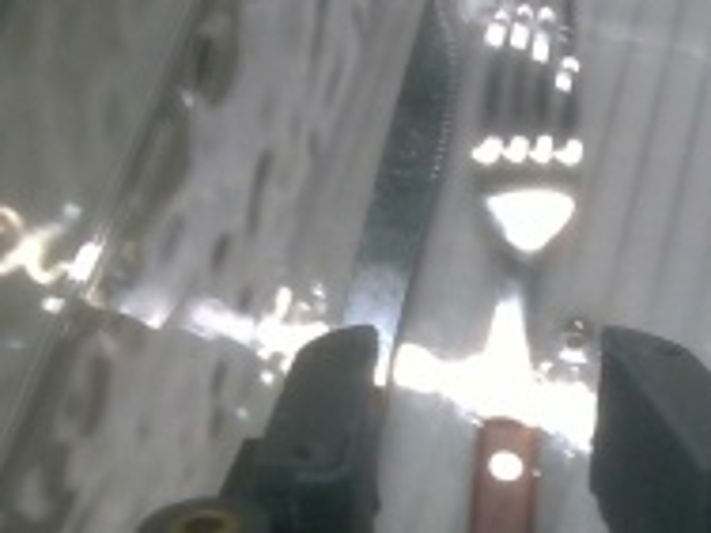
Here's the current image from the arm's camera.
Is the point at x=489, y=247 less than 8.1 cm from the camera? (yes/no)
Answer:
No.
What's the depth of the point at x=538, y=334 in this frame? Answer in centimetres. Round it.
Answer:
19 cm.
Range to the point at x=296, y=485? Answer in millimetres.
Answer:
73 mm.
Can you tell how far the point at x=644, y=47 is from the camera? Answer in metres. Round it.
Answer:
0.21 m.
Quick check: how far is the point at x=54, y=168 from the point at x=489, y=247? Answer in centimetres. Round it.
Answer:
10 cm.
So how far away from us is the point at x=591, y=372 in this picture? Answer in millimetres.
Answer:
186 mm.
